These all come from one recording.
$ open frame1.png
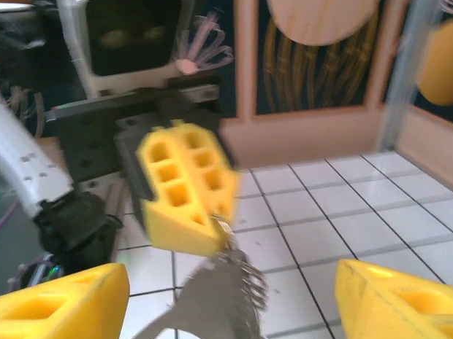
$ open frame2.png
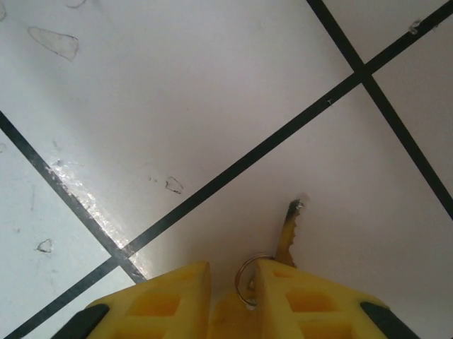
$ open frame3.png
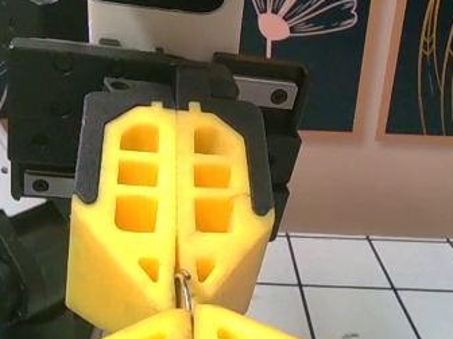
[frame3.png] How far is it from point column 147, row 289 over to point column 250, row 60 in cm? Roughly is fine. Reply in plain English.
Point column 147, row 289 and point column 250, row 60 are 10 centimetres apart.

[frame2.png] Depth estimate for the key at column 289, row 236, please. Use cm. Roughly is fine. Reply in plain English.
The z-distance from the camera to the key at column 289, row 236 is 10 centimetres.

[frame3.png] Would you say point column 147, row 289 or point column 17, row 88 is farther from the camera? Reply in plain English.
Looking at point column 147, row 289 and point column 17, row 88, the one further back is point column 17, row 88.

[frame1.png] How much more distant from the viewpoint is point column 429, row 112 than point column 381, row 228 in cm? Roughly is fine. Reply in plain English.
Point column 429, row 112 is more remote from the camera than point column 381, row 228 by 18 centimetres.

